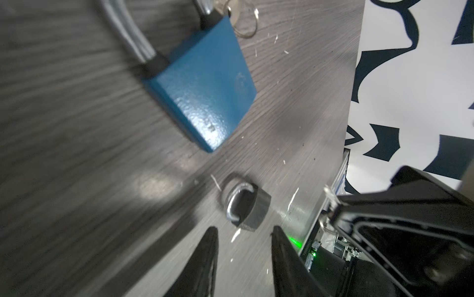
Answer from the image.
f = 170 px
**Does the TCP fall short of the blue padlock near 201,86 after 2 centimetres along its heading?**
no

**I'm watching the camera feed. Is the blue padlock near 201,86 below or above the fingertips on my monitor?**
above

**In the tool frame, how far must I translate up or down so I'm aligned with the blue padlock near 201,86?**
7.7 centimetres up

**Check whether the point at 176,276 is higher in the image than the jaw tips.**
no

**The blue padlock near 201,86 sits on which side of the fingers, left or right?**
left

